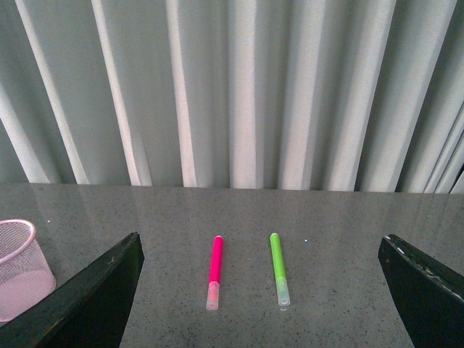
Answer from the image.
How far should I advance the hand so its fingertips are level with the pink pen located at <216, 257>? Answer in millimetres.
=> 252
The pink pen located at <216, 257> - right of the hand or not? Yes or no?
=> no
